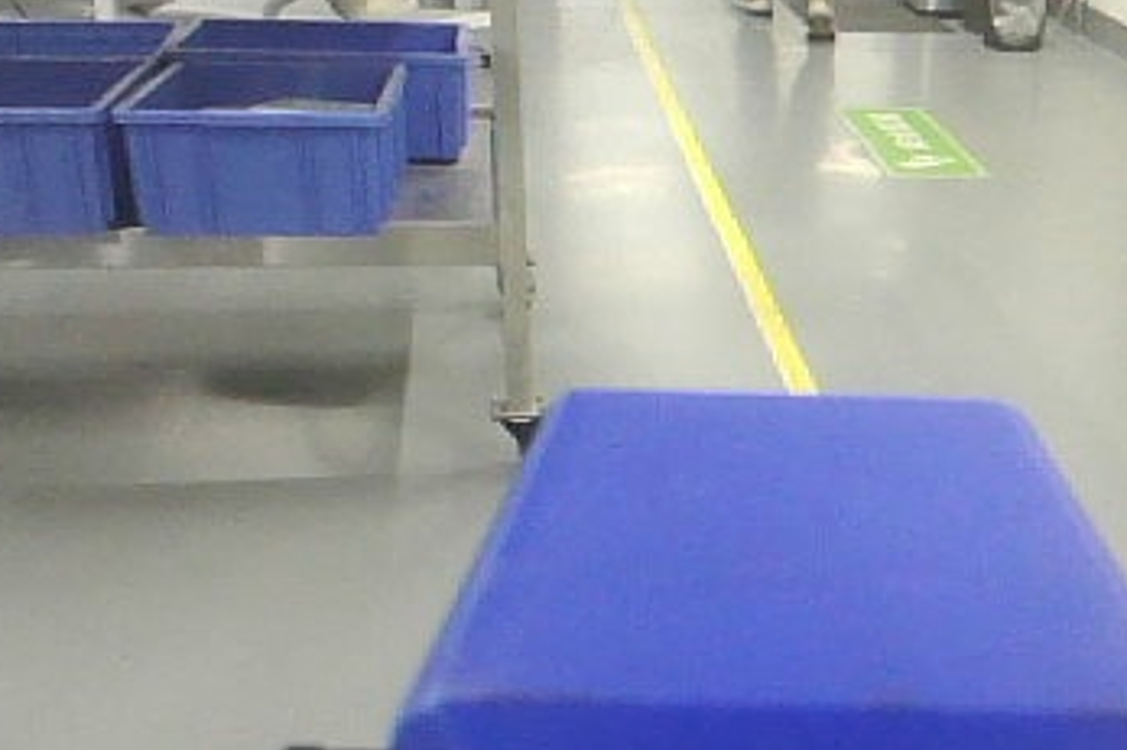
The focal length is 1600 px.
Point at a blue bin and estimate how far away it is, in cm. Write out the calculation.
Pixel: (238, 147)
Opposite edges: (128, 147), (404, 147)
Size in the image = 404 - 128 = 276 px
Actual size ≈ 36.9 cm
Depth = focal length · actual size / size in the image = 1600 · 36.9 / 276 = 213.9 cm
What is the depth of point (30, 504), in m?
2.268
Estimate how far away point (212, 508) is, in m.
2.285
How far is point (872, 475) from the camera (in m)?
0.115
